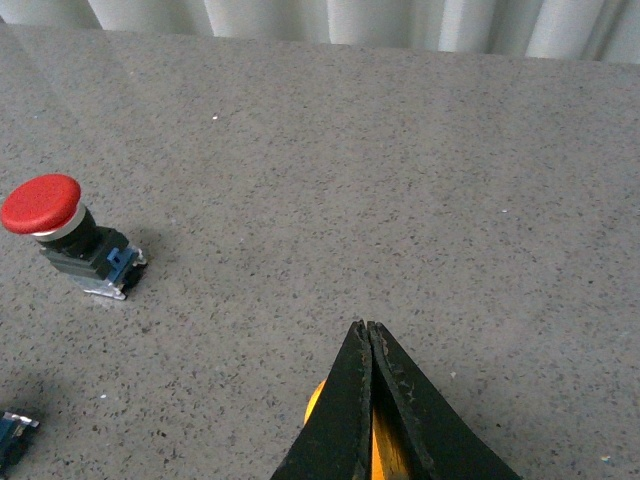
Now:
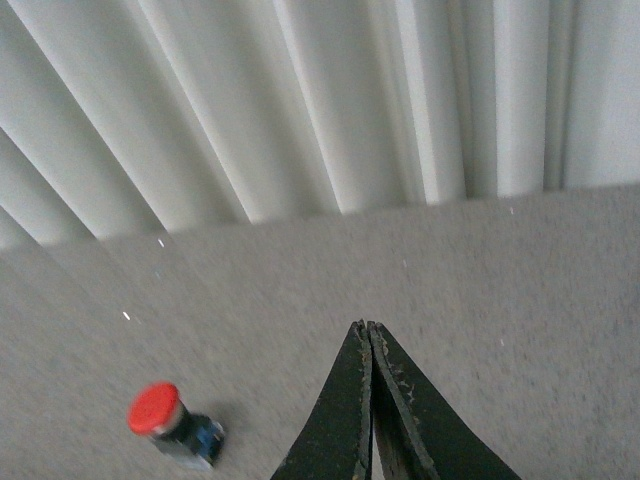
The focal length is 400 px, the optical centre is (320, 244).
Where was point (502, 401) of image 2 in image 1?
[495, 272]
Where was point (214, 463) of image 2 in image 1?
[126, 291]
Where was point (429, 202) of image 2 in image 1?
[441, 50]
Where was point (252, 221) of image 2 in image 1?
[217, 35]
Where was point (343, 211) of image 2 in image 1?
[334, 41]
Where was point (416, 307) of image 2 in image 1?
[408, 158]
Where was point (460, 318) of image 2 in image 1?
[459, 178]
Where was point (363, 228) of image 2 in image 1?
[356, 63]
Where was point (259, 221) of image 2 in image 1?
[226, 36]
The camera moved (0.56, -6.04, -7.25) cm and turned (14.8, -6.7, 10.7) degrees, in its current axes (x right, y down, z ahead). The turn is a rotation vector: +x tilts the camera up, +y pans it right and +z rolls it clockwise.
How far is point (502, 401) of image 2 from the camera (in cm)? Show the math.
Match in image 1: (495, 272)
Lens distortion: small
Without the rotation = (495, 272) rotated by (-14.8, 6.7, -10.7) degrees = (576, 343)
Parallax in x = 576 - 502 = 74 px
Pixels from centre = 576 - 320 = 256 px
Depth = (focal length * move right - pixels from centre * move ahead) / parallax = (400 * 0.56 - 256 * (-7.25)) / 74 = (224 - (-1856)) / 74 = 2080 / 74 = 28.1 cm
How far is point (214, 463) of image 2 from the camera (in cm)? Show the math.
Match in image 1: (126, 291)
Lens distortion: small
Without the rotation = (126, 291) rotated by (-14.8, 6.7, -10.7) degrees = (191, 429)
Parallax in y = 429 - 463 = -34 px
Pixels from centre = 429 - 244 = 185 px
Depth = (focal length * move down - pixels from centre * move ahead) / parallax = (400 * (-6.04) - 185 * (-7.25)) / (-34) = (-2416 - (-1341.25)) / (-34) = -1074.75 / (-34) = 31.6 cm
